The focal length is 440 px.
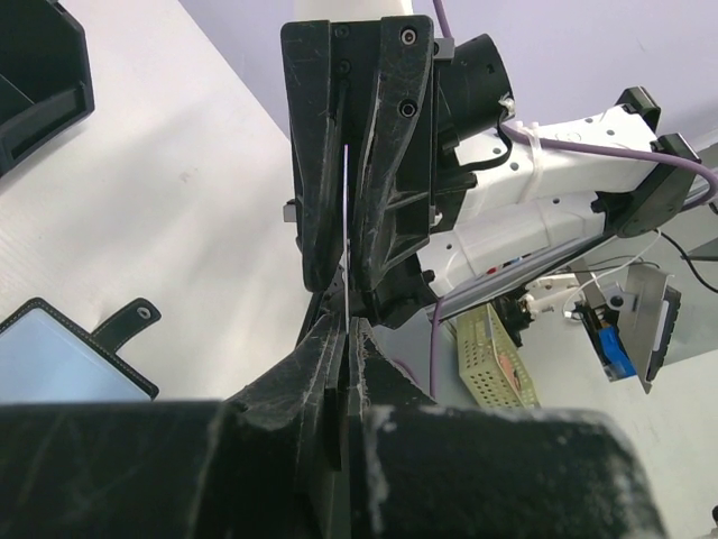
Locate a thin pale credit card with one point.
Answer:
(346, 225)

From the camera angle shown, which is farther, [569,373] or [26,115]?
[569,373]

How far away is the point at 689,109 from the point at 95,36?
88.6 cm

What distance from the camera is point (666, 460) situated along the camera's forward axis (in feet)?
6.820

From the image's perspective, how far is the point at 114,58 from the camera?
17.77 inches

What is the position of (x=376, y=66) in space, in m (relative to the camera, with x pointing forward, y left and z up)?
(0.187, -0.005, 0.089)

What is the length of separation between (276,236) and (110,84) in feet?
0.773

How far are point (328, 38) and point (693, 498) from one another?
2.577m

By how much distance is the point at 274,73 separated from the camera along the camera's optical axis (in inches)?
27.33

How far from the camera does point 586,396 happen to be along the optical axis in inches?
98.01

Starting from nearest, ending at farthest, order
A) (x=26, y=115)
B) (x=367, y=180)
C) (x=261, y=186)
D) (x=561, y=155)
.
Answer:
(x=367, y=180) < (x=26, y=115) < (x=561, y=155) < (x=261, y=186)

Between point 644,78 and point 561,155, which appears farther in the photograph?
point 644,78

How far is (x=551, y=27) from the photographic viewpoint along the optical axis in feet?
2.226

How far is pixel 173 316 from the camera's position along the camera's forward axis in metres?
0.369

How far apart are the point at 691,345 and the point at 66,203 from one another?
8.937 ft

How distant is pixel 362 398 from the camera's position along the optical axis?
7.7 cm

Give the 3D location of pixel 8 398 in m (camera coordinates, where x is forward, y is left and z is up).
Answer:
(0.242, 0.198, -0.069)

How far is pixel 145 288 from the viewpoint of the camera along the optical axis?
358 mm
